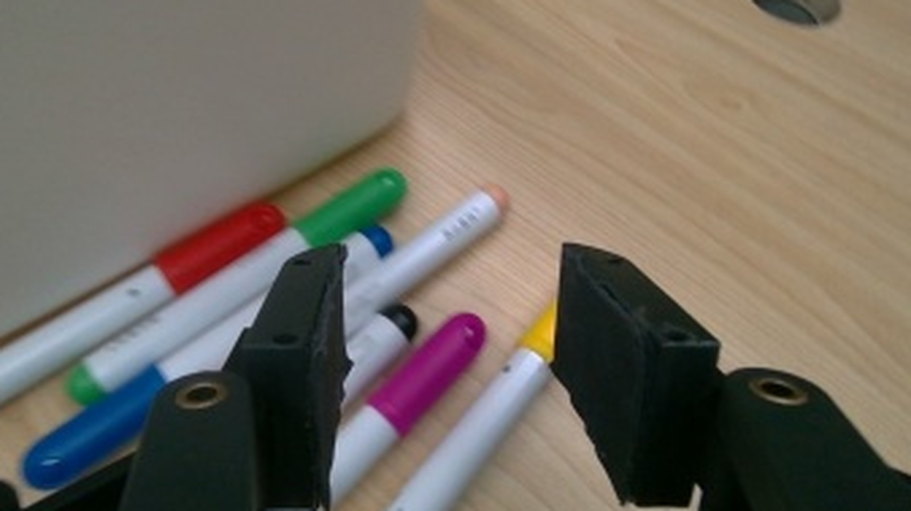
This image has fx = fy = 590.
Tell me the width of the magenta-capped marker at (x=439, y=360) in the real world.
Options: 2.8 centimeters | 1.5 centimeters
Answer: 1.5 centimeters
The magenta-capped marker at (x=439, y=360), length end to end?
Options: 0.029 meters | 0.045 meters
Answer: 0.045 meters
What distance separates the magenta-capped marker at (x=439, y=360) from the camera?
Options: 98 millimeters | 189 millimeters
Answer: 189 millimeters
